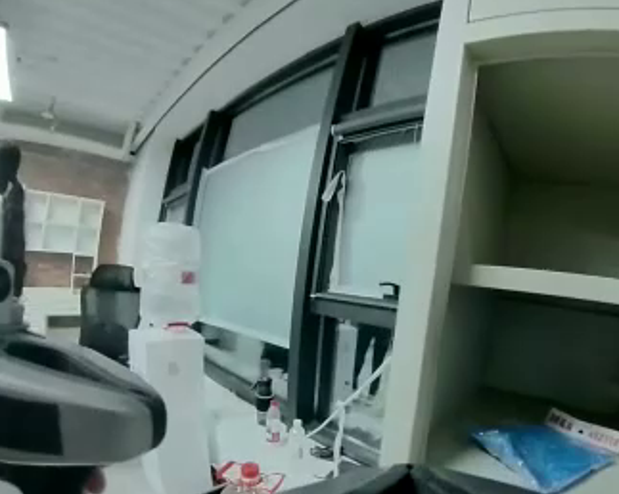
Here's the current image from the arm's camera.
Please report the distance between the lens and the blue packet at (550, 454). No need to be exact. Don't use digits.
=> Eighteen centimetres.
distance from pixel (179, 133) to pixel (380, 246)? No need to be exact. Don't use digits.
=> Three hundred twenty-one centimetres.
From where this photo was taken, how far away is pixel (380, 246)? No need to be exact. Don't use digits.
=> One hundred twenty-one centimetres.
